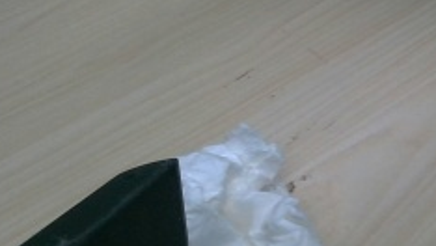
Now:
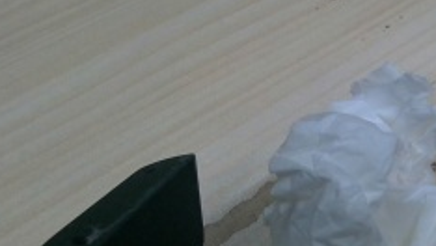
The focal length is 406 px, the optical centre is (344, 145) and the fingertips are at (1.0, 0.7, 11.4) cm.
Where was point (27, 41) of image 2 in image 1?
[17, 117]
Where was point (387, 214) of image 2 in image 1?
[233, 208]
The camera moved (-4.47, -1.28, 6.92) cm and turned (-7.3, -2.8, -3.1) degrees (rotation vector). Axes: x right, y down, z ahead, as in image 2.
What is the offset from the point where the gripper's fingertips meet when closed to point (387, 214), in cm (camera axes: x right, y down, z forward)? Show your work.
Same point in image 1: (233, 208)
Lens distortion: small
Without the rotation = (233, 208) rotated by (7.3, 2.8, 3.1) degrees = (253, 150)
Disparity in x = 253 − 387 = -134 px
Pixels from centre = 253 − 344 = -91 px
Depth = (focal length × move right − pixels from centre × move ahead) / disparity = (406 × (-4.47) − (-91) × 6.92) / (-134) = (-1814.82 − (-629.72)) / (-134) = -1185.1 / (-134) = 8.8 cm
Right of the camera = (x − centre x) × depth / focal length = (387 − 344) × 8.8 / 406 = 0.9 cm
Down from the camera = (y − centre y) × depth / focal length = (214 − 145) × 8.8 / 406 = 1.5 cm
From the fingertips = (right, down, depth) − fingertips = (0.9, 1.5, 8.8) − (1.0, 0.7, 11.4) = (-0.1, 0.8, -2.6) cm
If I closed now, would that point be between the fingertips? maybe
